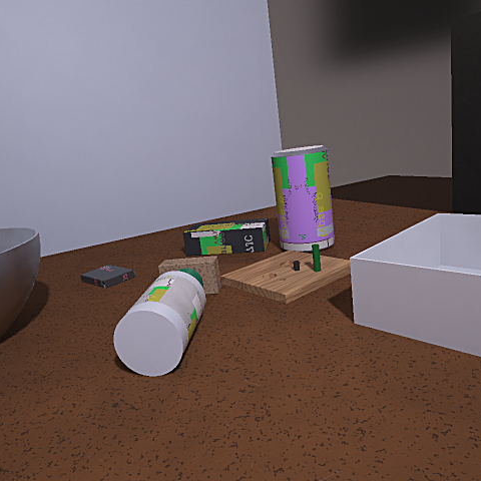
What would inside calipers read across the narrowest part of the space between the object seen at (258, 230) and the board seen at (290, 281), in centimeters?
5
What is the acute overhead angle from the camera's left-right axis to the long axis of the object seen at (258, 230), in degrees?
12
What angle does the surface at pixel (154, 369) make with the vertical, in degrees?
0
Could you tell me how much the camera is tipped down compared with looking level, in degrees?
14
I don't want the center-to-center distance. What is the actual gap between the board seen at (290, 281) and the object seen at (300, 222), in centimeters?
1
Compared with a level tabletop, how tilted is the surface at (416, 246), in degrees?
90
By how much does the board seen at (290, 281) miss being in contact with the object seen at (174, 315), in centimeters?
5
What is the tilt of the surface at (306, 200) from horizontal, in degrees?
90
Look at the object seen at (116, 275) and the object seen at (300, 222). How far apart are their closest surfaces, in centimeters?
18
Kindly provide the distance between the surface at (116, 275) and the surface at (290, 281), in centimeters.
21
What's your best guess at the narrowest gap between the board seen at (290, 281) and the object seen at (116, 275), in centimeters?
12
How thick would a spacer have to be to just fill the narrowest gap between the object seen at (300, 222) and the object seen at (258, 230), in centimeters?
2
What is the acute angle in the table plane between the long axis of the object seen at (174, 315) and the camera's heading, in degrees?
8
